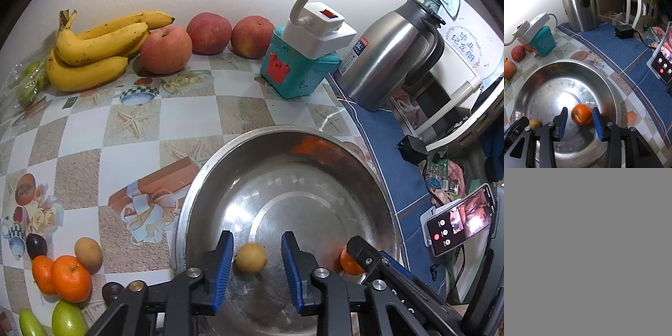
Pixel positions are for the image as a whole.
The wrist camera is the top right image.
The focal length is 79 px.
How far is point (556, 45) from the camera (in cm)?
24.4
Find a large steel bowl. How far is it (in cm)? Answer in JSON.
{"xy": [530, 80], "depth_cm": 17.1}
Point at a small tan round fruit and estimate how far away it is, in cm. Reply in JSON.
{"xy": [534, 123], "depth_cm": 13.9}
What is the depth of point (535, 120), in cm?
14.5
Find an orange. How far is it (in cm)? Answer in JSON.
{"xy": [582, 114], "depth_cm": 10.7}
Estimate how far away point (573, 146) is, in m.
0.13
